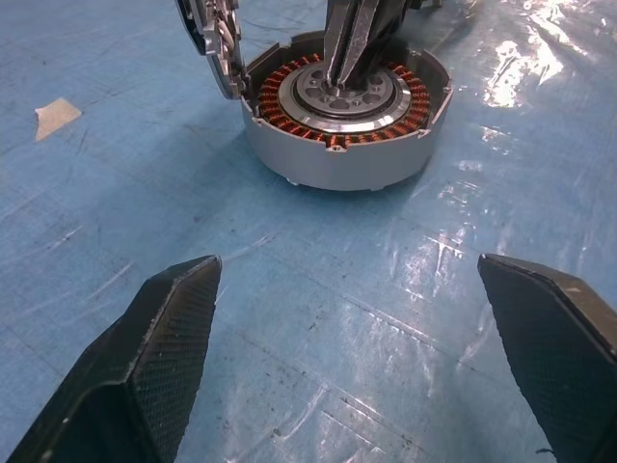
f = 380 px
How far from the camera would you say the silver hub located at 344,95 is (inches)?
6.5 inches.
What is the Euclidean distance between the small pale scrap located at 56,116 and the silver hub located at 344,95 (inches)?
6.4 inches.
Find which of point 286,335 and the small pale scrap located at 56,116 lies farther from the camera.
The small pale scrap located at 56,116.
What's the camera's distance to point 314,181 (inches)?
6.1 inches.
